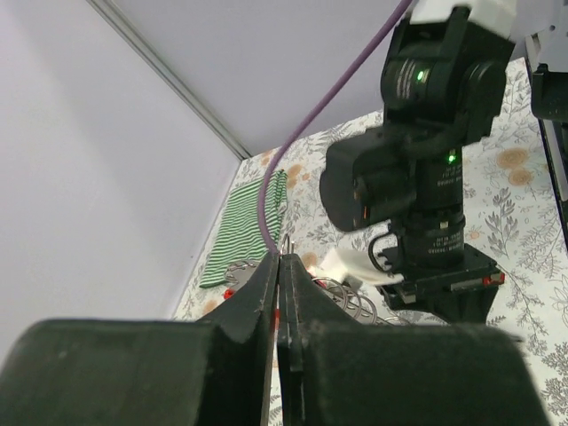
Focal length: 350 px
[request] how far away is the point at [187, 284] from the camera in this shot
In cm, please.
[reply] Depth: 81.2 cm.
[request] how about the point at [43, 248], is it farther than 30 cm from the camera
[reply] Yes.
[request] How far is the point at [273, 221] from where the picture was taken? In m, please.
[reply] 0.727 m from the camera.
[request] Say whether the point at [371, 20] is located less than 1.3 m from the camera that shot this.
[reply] Yes.
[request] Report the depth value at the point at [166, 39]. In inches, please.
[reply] It's roughly 32.3 in from the lens.
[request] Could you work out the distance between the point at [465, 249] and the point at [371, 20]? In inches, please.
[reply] I'd say 21.6 in.
